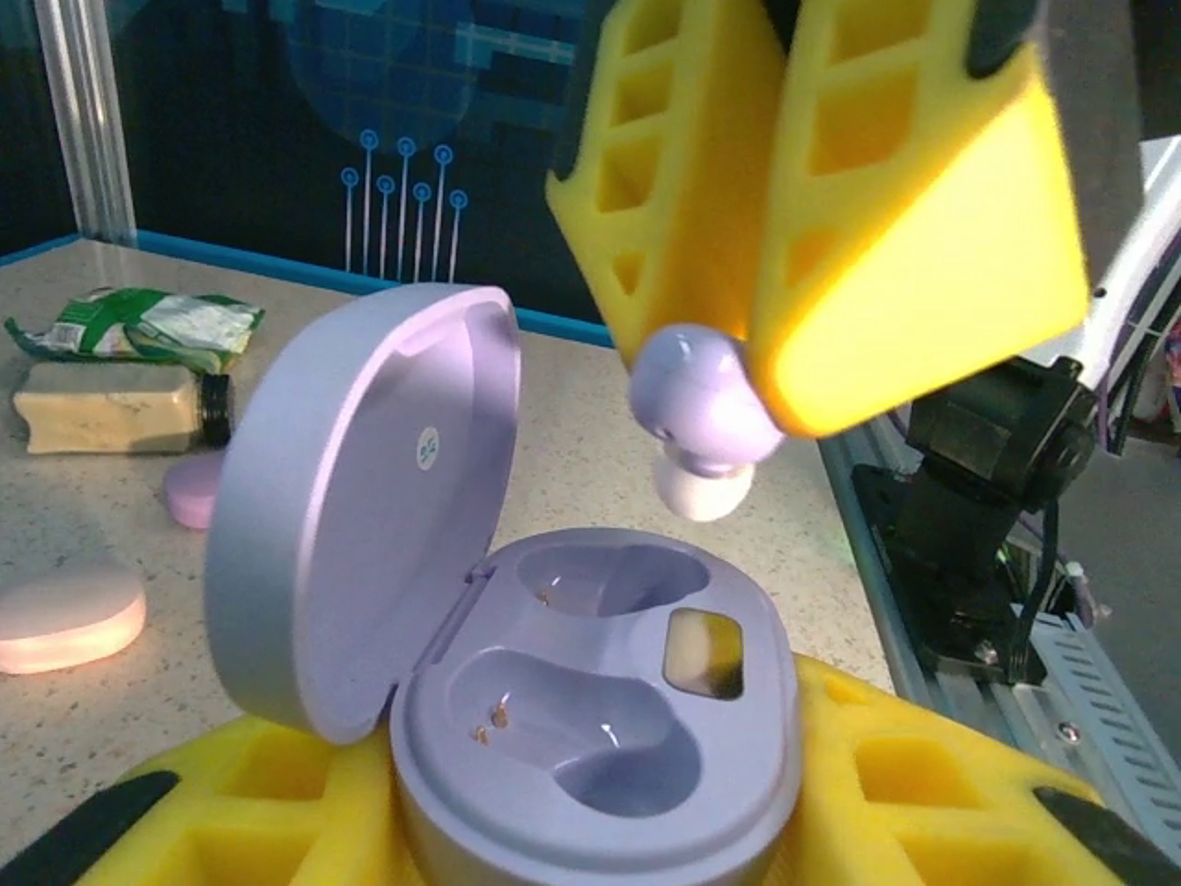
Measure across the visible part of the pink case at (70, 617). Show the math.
True size ~ 4.0 cm
Edge pixels: (64, 573), (77, 666)
Size in the image = sqrt((77 - 64)**2 + (666 - 573)**2) = 94 px
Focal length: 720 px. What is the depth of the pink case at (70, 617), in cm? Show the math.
Distance from the camera = focal length * true size / size in the image = 720 * 4.0 / 94 = 30.6 cm
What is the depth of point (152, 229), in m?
0.755
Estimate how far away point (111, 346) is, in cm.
44.0
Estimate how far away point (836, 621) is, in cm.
40.4
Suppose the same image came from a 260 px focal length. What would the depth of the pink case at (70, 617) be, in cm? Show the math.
Distance from the camera = focal length * true size / size in the image = 260 * 4.0 / 94 = 11.1 cm
